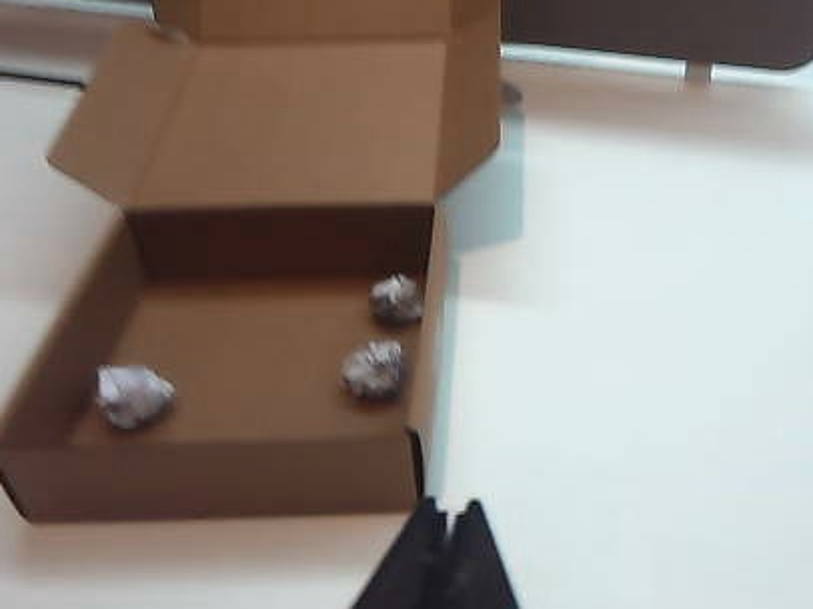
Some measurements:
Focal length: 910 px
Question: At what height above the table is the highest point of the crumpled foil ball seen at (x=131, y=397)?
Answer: It reaches 30 mm.

